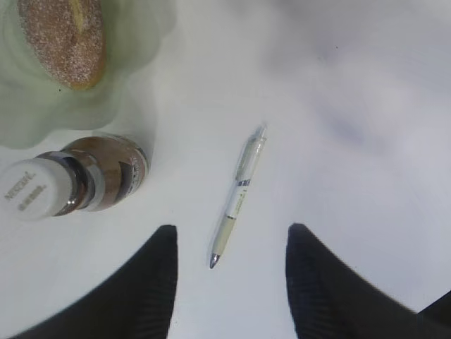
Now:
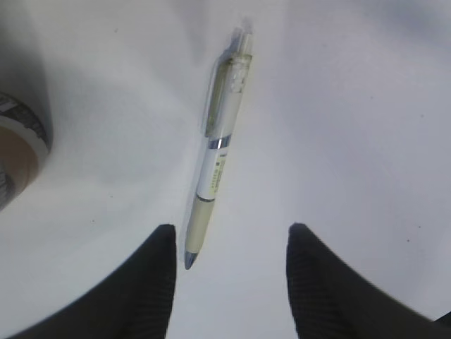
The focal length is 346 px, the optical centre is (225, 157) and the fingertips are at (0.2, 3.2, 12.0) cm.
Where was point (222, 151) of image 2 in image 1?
[244, 188]
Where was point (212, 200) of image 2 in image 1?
[234, 219]
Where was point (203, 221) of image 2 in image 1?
[226, 232]
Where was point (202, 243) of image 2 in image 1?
[224, 247]
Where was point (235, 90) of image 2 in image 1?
[255, 154]
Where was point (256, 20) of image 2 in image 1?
[269, 122]
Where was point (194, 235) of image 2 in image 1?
[219, 241]
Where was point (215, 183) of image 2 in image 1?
[238, 207]
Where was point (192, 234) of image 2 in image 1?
[218, 240]
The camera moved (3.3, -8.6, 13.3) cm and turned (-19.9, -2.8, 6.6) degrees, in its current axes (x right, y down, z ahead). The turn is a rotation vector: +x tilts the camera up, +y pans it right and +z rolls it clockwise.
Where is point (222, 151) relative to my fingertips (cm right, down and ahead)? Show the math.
Same point in image 1: (244, 188)
Lens distortion: small
Corrected for the turn = (244, 188) rotated by (19.9, 2.8, -6.6) degrees = (258, 62)
Shift in y = 62 - 151 = -89 px
Pixels from centre = 62 - 157 = -95 px
Depth = (focal length * move down - pixels from centre * move ahead) / shift = (346 * (-8.6) - (-95) * 13.3) / (-89) = (-2975.6 - (-1263.5)) / (-89) = -1712.1 / (-89) = 19.2 cm
Right of the camera = (x - centre x) * depth / focal length = (222 - 225) * 19.2 / 346 = -0.2 cm
Down from the camera = (y - centre y) * depth / focal length = (151 - 157) * 19.2 / 346 = -0.3 cm
Offset = (right, down, depth) - fingertips = (-0.2, -0.3, 19.2) - (0.2, 3.2, 12.0) = (-0.4, -3.5, 7.2) cm
Between the fingers? no
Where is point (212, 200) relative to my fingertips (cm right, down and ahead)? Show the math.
Same point in image 1: (234, 219)
Lens distortion: small
Corrected for the turn = (234, 219) rotated by (19.9, 2.8, -6.6) degrees = (251, 95)
Shift in y = 95 - 200 = -105 px
Pixels from centre = 95 - 157 = -62 px
Depth = (focal length * move down - pixels from centre * move ahead) / shift = (346 * (-8.6) - (-62) * 13.3) / (-105) = (-2975.6 - (-824.6)) / (-105) = -2151 / (-105) = 20.5 cm
Right of the camera = (x - centre x) * depth / focal length = (212 - 225) * 20.5 / 346 = -0.8 cm
Down from the camera = (y - centre y) * depth / focal length = (200 - 157) * 20.5 / 346 = 2.5 cm
Offset = (right, down, depth) - fingertips = (-0.8, 2.5, 20.5) - (0.2, 3.2, 12.0) = (-1.0, -0.7, 8.5) cm
Between the fingers? no
